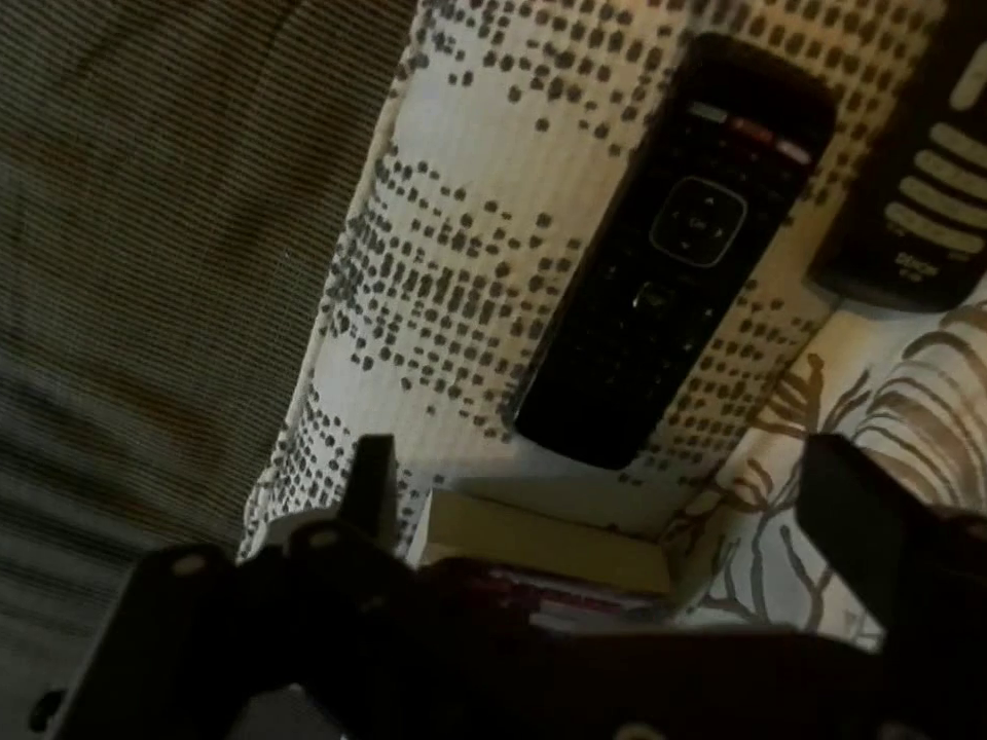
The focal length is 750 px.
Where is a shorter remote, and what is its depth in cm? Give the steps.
Position in the image: (736, 142)
Edge pixels: (576, 458), (777, 57)
Apparent size = √((777 − 576)² + (458 − 57)²) = 449 px
Physical size ≈ 15.5 cm
Distance from the camera = focal length × physical size ÷ apparent size = 750 × 15.5 ÷ 449 = 25.9 cm
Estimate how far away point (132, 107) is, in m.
0.428
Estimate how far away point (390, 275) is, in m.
0.301
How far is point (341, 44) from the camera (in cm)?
42.3
